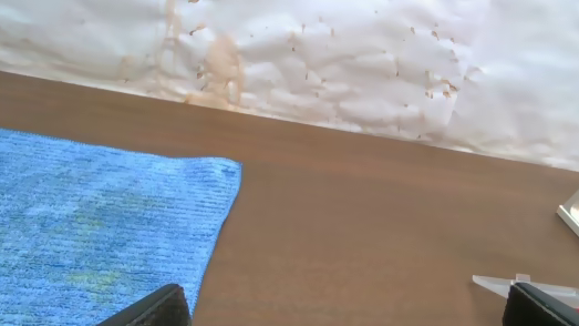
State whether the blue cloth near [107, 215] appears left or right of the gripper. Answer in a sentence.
With the gripper as reference, the blue cloth near [107, 215] sits to the left.
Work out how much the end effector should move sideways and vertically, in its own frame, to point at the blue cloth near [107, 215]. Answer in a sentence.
The alignment correction needed for the blue cloth near [107, 215] in the gripper's frame is 23.1 cm left and 11.1 cm down.
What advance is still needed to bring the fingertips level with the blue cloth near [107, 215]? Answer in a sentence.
The gripper's remaining advance to be level with the blue cloth near [107, 215] is 19.8 cm.
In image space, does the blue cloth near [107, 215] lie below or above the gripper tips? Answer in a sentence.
The blue cloth near [107, 215] appears above the gripper tips in the frame.
